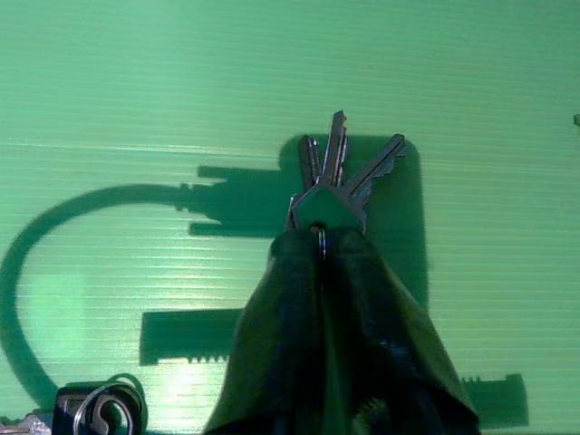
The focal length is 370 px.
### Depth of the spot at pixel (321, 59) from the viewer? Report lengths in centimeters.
~12.5 centimeters.

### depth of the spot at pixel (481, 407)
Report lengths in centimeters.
~11.7 centimeters.

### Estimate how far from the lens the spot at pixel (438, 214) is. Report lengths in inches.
~4.7 inches.

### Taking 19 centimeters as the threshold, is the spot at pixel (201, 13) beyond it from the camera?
No.

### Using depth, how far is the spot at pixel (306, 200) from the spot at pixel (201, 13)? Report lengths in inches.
~3.0 inches.

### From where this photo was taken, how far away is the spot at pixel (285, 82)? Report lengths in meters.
~0.122 meters.

